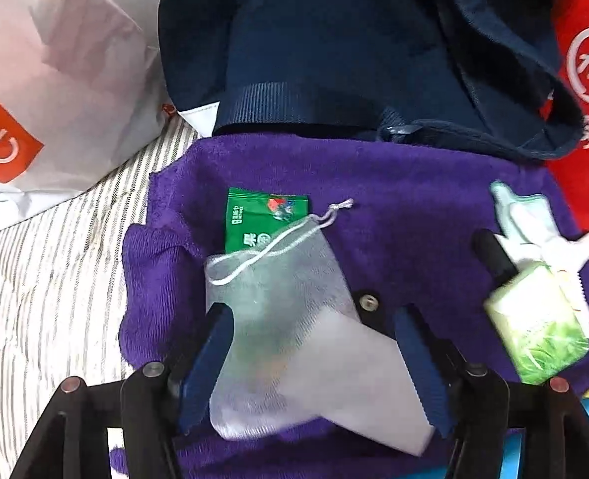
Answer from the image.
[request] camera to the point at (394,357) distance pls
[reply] 13.5 centimeters
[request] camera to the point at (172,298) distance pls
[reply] 14.8 centimeters
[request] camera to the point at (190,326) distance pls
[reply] 15.1 centimeters
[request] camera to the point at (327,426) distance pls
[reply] 14.6 centimeters
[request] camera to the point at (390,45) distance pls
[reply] 21.5 centimeters
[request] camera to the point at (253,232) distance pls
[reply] 19.8 centimeters
